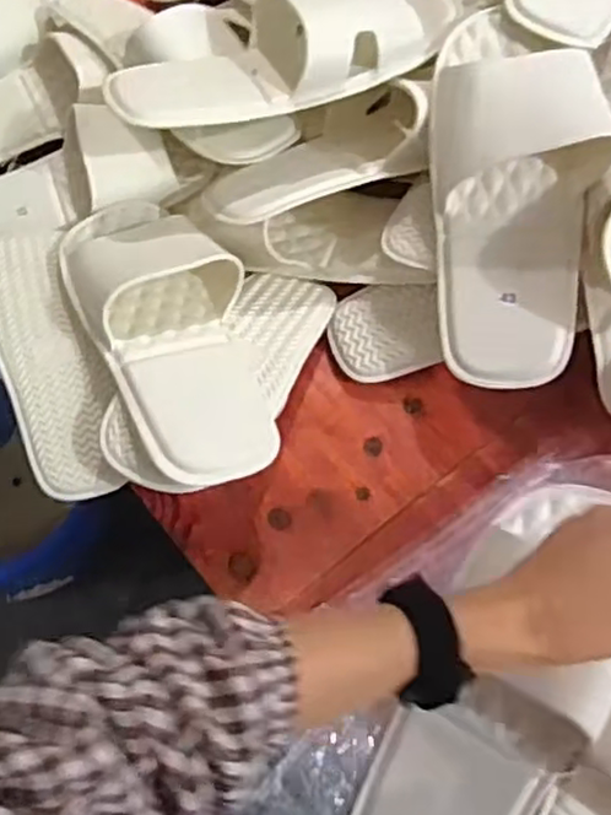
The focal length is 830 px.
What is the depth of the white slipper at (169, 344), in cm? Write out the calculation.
Edges: (113, 204), (251, 474)
Real span across the line of sight ≈ 22.2 cm
Span in the image = √((251 - 113)² + (474 - 204)²) = 303 px
Distance = focal length · real span / span in the image = 830 · 22.2 / 303 = 60.8 cm
